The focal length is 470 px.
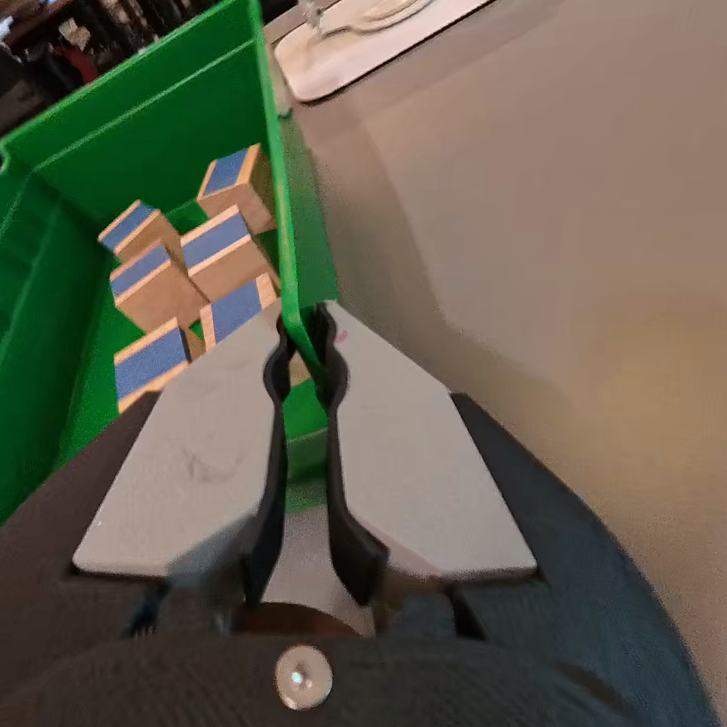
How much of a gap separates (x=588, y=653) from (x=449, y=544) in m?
0.019

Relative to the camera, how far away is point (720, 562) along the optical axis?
0.487 feet

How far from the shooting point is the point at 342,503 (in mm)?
73

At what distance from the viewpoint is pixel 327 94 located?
0.379 meters

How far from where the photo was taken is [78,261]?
1.041ft

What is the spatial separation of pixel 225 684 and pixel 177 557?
0.064 feet

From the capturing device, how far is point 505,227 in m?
0.240

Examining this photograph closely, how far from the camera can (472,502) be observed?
7.7cm

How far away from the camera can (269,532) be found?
2.91 inches

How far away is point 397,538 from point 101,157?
1.136ft

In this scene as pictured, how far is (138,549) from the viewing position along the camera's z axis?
0.064m

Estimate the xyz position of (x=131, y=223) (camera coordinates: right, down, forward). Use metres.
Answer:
(-0.144, -0.086, 0.273)

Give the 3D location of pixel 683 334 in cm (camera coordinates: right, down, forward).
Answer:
(11.3, -1.1, 18.5)

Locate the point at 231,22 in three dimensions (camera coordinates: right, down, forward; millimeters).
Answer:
(-80, -204, 267)

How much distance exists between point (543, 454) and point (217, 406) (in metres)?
0.129

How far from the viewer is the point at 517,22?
335mm

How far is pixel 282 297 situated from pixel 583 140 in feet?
0.687
